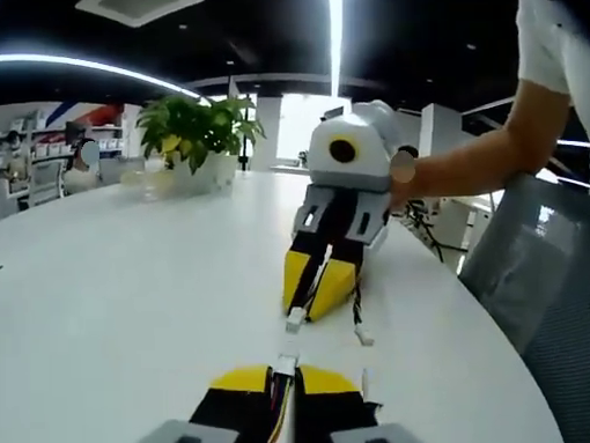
which of point (161, 246) and the potted plant near (197, 133) does the camera see from farther away Answer: Comparing how far point (161, 246) and the potted plant near (197, 133) are from the camera, the farther is the potted plant near (197, 133).
which of the large white round table near (94, 314) and point (271, 93) does the camera see from farther away Answer: Comparing how far the large white round table near (94, 314) and point (271, 93) are from the camera, the farther is point (271, 93).
which of point (334, 51) and point (421, 286) does the camera see from farther away Answer: Comparing how far point (334, 51) and point (421, 286) are from the camera, the farther is point (334, 51).
which of point (279, 340) and point (481, 318) does the camera see from farther away Answer: Comparing how far point (279, 340) and point (481, 318) are from the camera, the farther is point (481, 318).
Give the depth of point (255, 61) relative to the camera. Round it. Answer: The photo places point (255, 61) at a depth of 418 centimetres.
how far away is the large white round table near (94, 314) from the potted plant near (197, 133)
Round it. Answer: The potted plant near (197, 133) and the large white round table near (94, 314) are 55 centimetres apart.
